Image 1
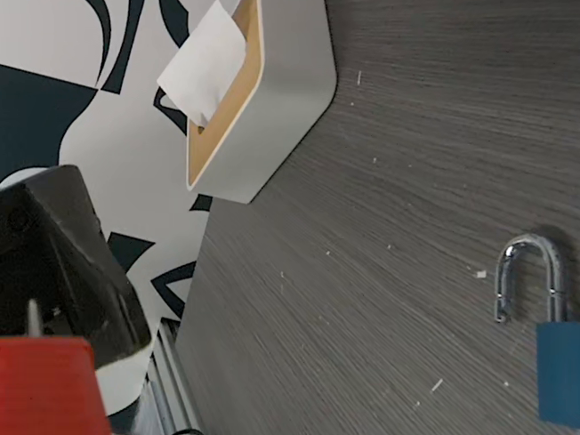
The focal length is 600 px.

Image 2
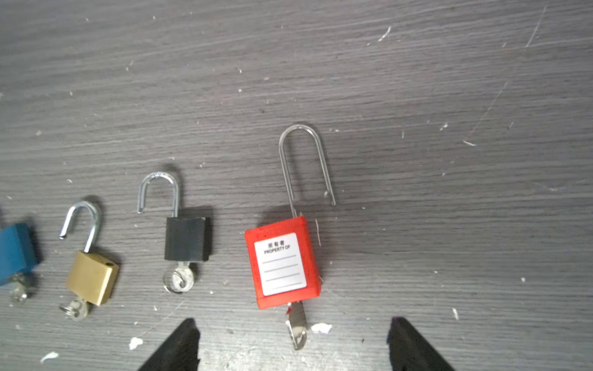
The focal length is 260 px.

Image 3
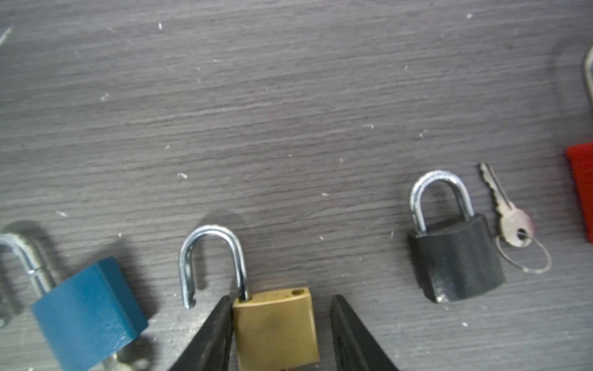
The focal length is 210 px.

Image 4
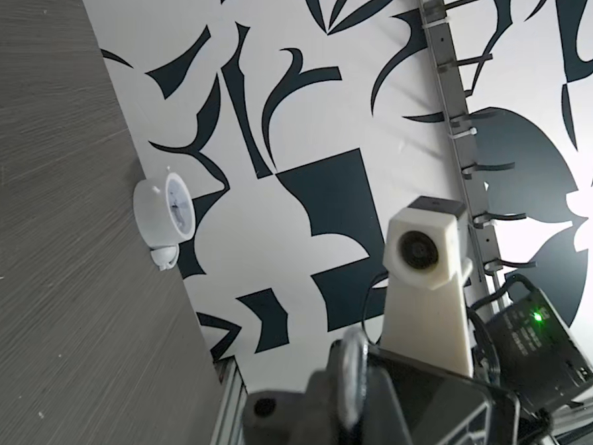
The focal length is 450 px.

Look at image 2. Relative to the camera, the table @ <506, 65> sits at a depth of 16.9 centimetres.
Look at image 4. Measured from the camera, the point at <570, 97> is 62.2 centimetres away.
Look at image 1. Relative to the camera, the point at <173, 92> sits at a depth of 60.7 centimetres.
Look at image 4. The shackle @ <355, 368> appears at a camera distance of 8.6 centimetres.
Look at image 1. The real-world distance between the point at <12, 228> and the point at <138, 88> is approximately 56.0 centimetres.
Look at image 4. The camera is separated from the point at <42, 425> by 37.1 centimetres.
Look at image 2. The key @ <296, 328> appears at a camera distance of 16.8 centimetres.
